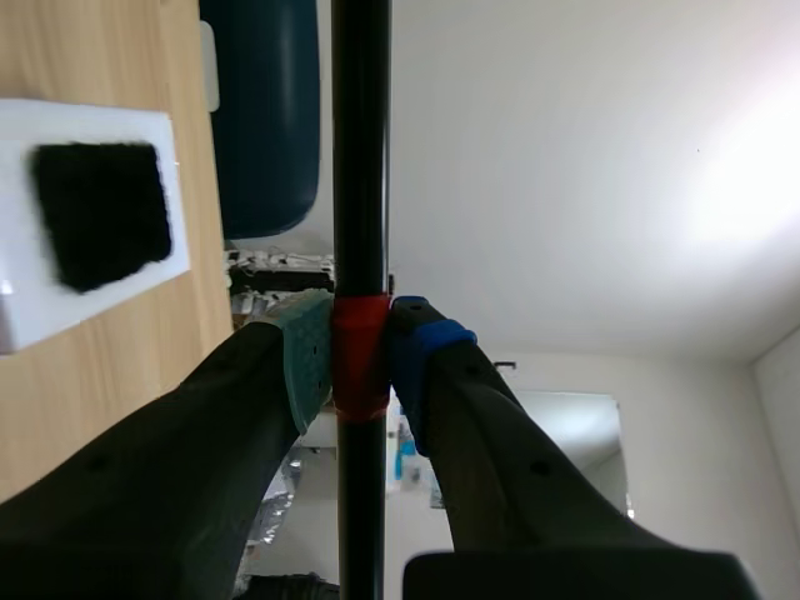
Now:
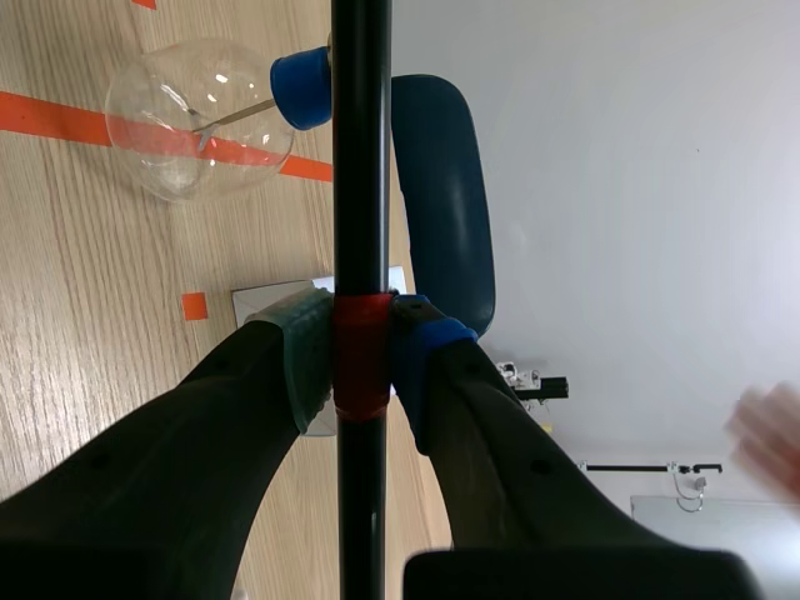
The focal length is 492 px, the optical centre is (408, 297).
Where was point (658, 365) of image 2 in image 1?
[478, 271]
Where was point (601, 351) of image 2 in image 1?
[429, 253]
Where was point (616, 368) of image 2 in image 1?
[441, 270]
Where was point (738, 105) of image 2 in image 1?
[594, 19]
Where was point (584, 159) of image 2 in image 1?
[440, 43]
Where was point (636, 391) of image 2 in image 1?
[455, 293]
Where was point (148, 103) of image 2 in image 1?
out of view
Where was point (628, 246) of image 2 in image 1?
[469, 150]
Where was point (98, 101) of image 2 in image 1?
out of view
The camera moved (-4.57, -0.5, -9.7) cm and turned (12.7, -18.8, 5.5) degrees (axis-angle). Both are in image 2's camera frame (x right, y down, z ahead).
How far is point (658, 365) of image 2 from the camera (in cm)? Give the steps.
In image 1: (478, 271)
Lens distortion: small
Corrected for the turn = (478, 271) rotated by (-12.7, 18.8, -5.5) degrees = (662, 369)
Shift in x = 662 - 658 = 4 px, too small to triangulate
Depth by eye ≈ 187.6 cm
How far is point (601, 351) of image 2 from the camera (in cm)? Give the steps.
In image 1: (429, 253)
Lens distortion: small
Corrected for the turn = (429, 253) rotated by (-12.7, 18.8, -5.5) degrees = (601, 354)
Shift in y = 354 - 351 = 3 px, too small to triangulate
Depth by eye ≈ 190.0 cm
